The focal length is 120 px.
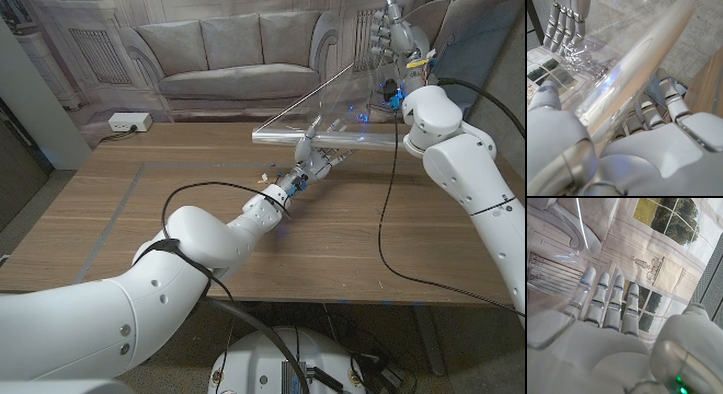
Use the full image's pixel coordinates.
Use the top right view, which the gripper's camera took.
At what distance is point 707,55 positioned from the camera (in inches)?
26.01

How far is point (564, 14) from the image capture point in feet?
0.843

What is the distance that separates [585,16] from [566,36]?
0.060 meters

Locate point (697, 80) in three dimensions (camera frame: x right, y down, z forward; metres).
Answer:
(0.360, -0.078, 0.637)

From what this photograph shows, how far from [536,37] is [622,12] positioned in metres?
1.111

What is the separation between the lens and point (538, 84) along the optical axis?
20.92 inches

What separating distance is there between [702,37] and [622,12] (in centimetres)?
46.4

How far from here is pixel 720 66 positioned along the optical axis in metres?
0.469

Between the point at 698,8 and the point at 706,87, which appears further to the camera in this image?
the point at 698,8

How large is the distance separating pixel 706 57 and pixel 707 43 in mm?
67

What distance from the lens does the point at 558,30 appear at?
260 mm

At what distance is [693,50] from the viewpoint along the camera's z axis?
0.676 m

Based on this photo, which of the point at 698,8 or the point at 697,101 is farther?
the point at 698,8

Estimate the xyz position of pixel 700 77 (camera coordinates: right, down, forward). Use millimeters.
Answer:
(361, -89, 614)

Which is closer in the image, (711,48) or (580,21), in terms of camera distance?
(580,21)

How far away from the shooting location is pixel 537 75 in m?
0.553

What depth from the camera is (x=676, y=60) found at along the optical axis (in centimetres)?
74.6
